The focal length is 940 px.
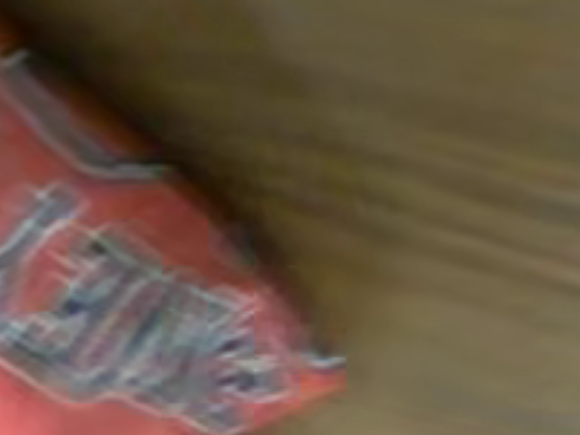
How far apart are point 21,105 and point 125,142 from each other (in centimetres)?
3.4

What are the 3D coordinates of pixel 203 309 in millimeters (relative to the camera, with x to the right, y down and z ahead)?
(-25, 27, 280)

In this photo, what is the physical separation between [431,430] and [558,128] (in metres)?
0.108

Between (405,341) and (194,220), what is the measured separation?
0.258 feet

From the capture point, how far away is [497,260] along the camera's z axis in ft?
0.941

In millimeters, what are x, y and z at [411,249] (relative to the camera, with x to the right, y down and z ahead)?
(39, 10, 296)

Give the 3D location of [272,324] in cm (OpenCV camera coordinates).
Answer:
(-0.5, 3.3, 29.1)

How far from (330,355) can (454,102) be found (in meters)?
0.094

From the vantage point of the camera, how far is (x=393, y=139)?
0.289 meters

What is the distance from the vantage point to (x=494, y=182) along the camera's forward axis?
0.282m

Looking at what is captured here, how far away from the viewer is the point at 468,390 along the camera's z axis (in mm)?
300

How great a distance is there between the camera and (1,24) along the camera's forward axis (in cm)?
32.5

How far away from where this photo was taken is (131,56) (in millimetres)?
312

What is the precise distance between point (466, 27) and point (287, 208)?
82 millimetres

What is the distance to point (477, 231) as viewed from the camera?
0.942 feet

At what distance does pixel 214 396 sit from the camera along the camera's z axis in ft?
0.957

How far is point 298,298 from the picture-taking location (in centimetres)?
31.2

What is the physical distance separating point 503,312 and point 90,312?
0.124m
